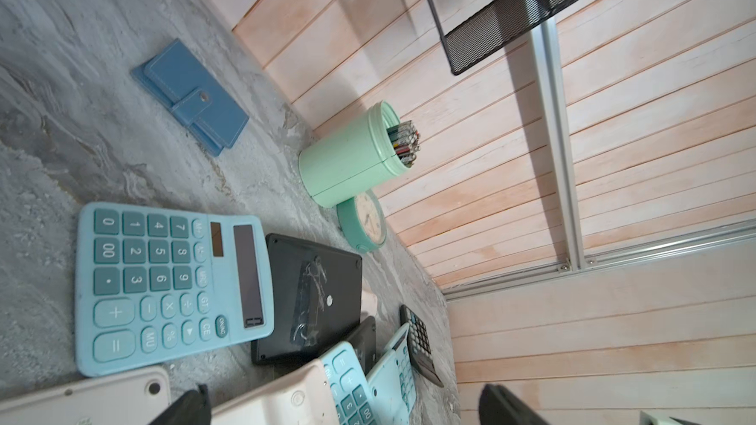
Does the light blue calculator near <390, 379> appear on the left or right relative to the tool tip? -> Looks like right.
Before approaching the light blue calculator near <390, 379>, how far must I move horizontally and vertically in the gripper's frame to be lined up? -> Move 64 mm to the right and 257 mm down.
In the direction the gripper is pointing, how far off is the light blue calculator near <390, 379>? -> The light blue calculator near <390, 379>: 207 mm.
